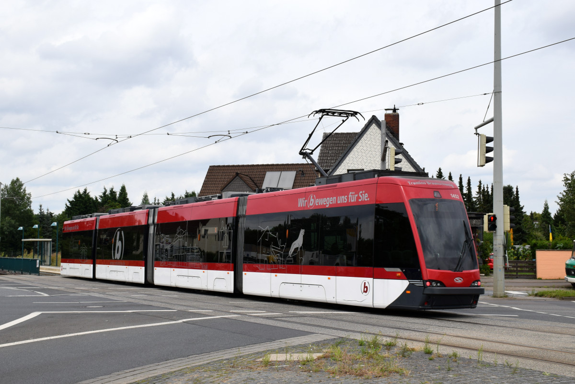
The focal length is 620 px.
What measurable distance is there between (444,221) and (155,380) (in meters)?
8.55

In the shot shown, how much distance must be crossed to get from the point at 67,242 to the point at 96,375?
29444 mm

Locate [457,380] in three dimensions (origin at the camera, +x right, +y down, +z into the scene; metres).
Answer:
(1.74, 1.93, 6.39)

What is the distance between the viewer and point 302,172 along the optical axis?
5050 centimetres

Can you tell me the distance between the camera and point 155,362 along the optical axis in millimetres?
8164

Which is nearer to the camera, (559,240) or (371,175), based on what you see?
(371,175)

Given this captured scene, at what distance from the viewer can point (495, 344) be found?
30.8 feet

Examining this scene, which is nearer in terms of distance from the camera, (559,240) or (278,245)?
(278,245)

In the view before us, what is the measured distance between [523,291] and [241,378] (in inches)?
836

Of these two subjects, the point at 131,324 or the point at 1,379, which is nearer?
the point at 1,379

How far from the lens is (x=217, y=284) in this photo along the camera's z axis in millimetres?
20406

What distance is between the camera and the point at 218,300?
18.6m

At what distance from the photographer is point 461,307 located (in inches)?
535

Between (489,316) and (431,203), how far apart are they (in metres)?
2.97

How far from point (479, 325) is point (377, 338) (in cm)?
392

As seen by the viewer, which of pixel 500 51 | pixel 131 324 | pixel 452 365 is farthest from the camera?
pixel 500 51

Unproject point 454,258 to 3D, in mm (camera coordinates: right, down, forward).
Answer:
(3603, 1446, 13500)

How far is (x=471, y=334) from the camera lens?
10.6m

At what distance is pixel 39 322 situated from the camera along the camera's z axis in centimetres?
1278

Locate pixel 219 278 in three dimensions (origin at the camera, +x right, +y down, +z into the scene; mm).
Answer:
(-2204, 2812, 20281)

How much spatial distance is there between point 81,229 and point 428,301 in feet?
79.0

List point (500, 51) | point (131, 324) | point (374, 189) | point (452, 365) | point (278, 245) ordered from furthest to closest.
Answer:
1. point (500, 51)
2. point (278, 245)
3. point (374, 189)
4. point (131, 324)
5. point (452, 365)

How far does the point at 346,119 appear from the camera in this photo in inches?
855
